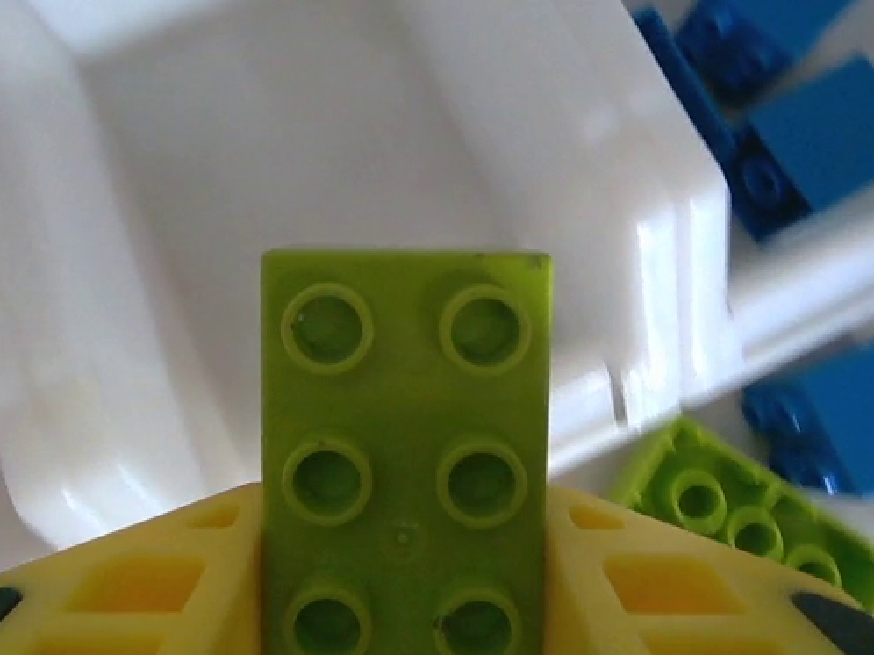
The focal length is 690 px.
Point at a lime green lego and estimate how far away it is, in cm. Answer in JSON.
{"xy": [406, 359], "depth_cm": 7.3}
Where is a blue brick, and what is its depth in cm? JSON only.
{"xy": [871, 417], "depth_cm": 16.6}
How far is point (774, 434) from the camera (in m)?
0.181
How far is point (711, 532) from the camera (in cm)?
17.1
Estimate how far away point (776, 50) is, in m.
0.185
